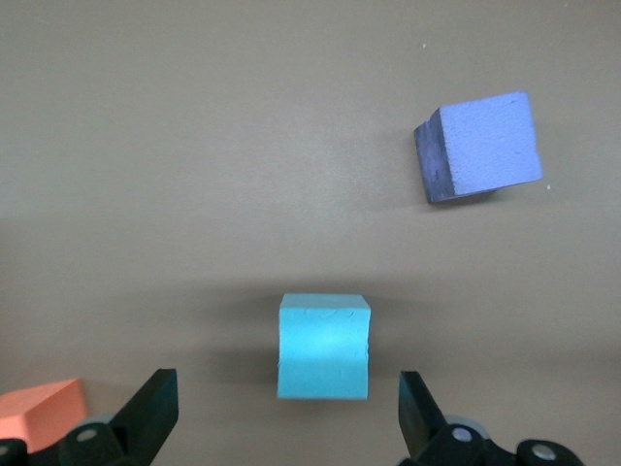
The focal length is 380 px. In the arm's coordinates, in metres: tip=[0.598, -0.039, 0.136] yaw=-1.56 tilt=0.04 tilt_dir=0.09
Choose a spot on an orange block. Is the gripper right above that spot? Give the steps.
Orange block: at (40, 415)
Spot straight below the gripper: (298, 329)
Error right in the picture ~ -0.179 m
Error up in the picture ~ -0.061 m
Picture right, in the arm's axes = (cos(yaw), sin(yaw)) = (cos(-1.56), sin(-1.56)) = (0.011, -1.000)
Picture up, in the arm's axes = (-sin(yaw), cos(yaw)) = (1.000, 0.011)
Move = error right * picture right + error up * picture up = -0.179 * (0.011, -1.000) + (-0.061) * (1.000, 0.011) = (-0.063, 0.178) m
Goal = tip + move = (0.598, -0.039) + (-0.063, 0.178) = (0.535, 0.139) m
Distance to move = sqrt((-0.063)**2 + 0.178**2) = 0.189 m
Lined up (within 0.02 m)? 0.189 >= 0.02, so no
